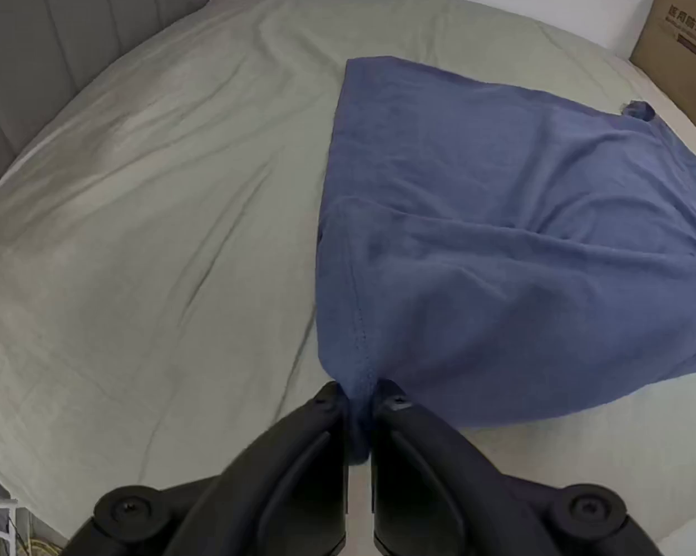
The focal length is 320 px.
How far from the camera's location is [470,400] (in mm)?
145

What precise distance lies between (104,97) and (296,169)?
1.198 feet

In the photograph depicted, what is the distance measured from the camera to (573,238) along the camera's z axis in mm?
195

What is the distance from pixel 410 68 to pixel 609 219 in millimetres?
269

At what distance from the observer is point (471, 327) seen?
158 millimetres

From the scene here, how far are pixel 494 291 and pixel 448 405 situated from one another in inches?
2.70

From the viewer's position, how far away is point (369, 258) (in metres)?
0.178

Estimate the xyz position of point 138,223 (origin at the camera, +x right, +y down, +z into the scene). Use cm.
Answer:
(-15.4, -3.7, 19.8)

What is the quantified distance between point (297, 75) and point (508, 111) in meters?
0.239

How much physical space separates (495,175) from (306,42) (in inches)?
13.30

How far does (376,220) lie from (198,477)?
0.177 meters

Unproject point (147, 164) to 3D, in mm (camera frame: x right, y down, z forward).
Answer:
(-178, -96, 230)

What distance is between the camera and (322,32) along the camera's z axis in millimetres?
389

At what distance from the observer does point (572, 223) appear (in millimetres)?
202

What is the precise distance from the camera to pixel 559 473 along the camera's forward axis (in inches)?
5.02

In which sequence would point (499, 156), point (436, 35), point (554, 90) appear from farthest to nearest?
point (436, 35) → point (554, 90) → point (499, 156)

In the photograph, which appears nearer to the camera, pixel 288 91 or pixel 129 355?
pixel 129 355

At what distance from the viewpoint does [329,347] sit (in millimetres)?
158

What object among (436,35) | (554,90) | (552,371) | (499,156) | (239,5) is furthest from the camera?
(239,5)

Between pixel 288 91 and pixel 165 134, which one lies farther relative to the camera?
pixel 288 91

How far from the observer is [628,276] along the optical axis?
176mm

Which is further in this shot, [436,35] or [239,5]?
[239,5]

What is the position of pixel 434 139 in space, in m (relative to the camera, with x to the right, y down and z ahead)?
(0.074, -0.119, 0.248)
